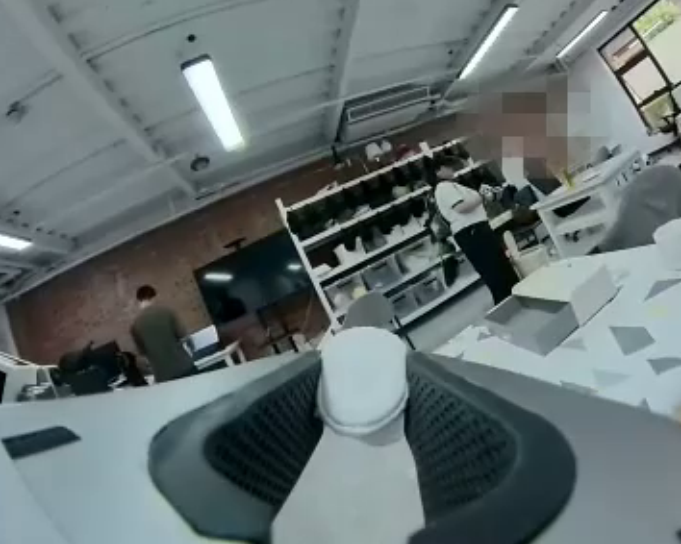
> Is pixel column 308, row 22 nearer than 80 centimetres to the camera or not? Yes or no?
No
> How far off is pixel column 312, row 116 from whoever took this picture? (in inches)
136.5 inches from the camera.
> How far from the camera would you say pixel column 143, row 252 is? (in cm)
Roughly 367.7 centimetres from the viewpoint.
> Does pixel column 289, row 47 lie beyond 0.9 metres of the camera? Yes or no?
Yes
